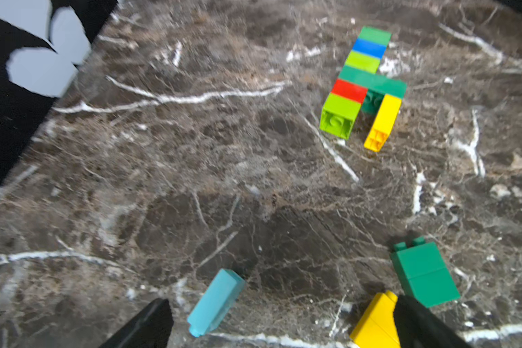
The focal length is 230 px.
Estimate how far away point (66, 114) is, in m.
0.28
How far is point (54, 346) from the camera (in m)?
0.19
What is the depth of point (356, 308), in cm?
18.1
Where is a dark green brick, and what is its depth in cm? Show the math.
Location: (425, 279)
Endpoints: (400, 283), (445, 263)
Size in pixels = √((445 − 400)² + (283 − 263)²) = 49 px
Real size ≈ 3.6 cm
Depth = focal length × real size ÷ size in pixels = 230 × 3.6 ÷ 49 = 16.9 cm
